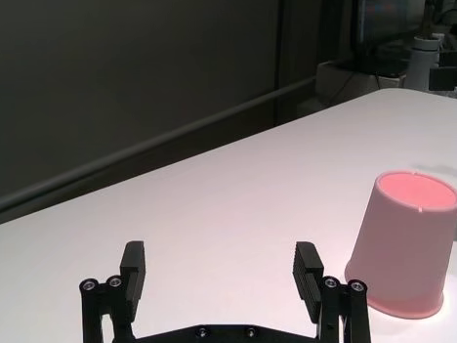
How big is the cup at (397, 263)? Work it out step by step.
True span: about 9.9 cm
Opposite edges: (388, 314), (415, 172)
Apparent span = sqrt((415 - 388)^2 + (314 - 172)^2) = 145 px
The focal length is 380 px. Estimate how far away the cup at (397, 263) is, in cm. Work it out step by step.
Distance from the camera = focal length * true span / apparent span = 380 * 9.9 / 145 = 25.9 cm
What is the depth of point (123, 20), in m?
0.92
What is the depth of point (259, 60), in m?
1.38
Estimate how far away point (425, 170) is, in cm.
45.4
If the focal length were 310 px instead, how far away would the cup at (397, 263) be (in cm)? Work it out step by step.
Distance from the camera = focal length * true span / apparent span = 310 * 9.9 / 145 = 21.2 cm
